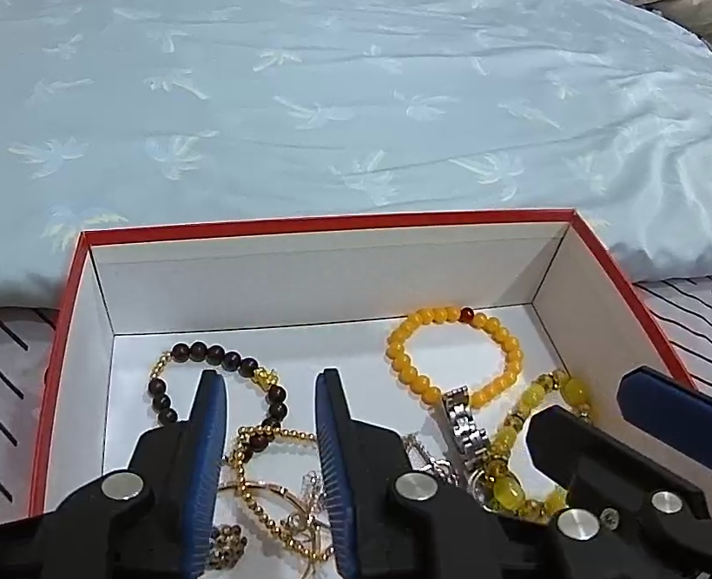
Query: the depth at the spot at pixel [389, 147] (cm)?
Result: The spot at pixel [389, 147] sits about 32 centimeters away.
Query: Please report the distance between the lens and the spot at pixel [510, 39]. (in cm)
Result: Somewhere near 53 centimeters.
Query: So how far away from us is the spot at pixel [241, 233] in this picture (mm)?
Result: The spot at pixel [241, 233] sits about 210 millimeters away.
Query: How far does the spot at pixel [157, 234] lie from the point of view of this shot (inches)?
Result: 8 inches, roughly.
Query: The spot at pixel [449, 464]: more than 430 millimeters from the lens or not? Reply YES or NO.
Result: NO
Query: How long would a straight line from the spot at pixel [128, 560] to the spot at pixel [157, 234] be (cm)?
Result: Around 16 centimeters.
